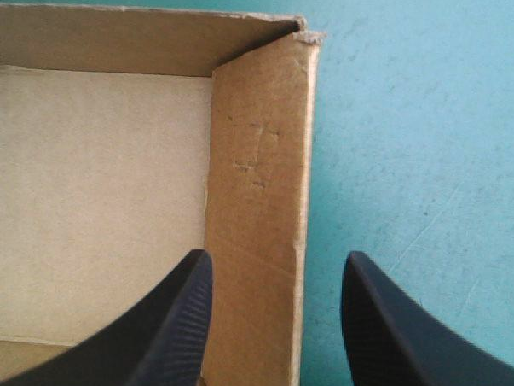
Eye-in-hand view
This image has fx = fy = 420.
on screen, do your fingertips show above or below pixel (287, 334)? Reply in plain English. In the picture, the fingertips are above pixel (287, 334).
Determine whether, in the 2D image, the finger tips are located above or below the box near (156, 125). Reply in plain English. The finger tips appear below the box near (156, 125) in the 2D image.
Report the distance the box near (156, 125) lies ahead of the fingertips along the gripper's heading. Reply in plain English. Ignoring sideways offset, the box near (156, 125) is ahead of the fingertips along the gripper's axis by 14 centimetres.
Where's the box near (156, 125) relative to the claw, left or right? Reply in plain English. In this image, the box near (156, 125) sits on the gripper's left.
